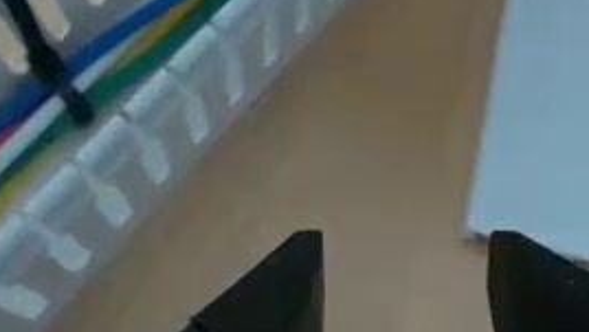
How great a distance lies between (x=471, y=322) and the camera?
18.3 cm

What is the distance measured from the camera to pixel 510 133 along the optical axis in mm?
200

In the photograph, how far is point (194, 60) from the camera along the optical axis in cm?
16.4

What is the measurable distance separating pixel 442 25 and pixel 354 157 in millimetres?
52

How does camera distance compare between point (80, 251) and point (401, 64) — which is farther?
point (401, 64)

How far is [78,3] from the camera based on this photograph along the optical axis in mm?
203

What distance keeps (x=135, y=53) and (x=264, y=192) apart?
58mm

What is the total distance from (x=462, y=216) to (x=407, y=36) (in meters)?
0.059

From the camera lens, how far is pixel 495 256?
10.3 cm

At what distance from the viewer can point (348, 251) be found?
7.51 inches

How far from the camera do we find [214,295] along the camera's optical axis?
0.188 metres

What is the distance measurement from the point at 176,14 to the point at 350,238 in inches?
3.40

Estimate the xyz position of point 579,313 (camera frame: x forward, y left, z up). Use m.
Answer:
(0.076, -0.031, -0.016)

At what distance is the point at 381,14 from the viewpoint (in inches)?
8.56

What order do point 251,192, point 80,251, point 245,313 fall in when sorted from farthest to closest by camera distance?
1. point 251,192
2. point 80,251
3. point 245,313

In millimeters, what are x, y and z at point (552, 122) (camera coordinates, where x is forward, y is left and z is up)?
(201, -75, 13)

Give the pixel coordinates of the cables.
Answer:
(148, 38)
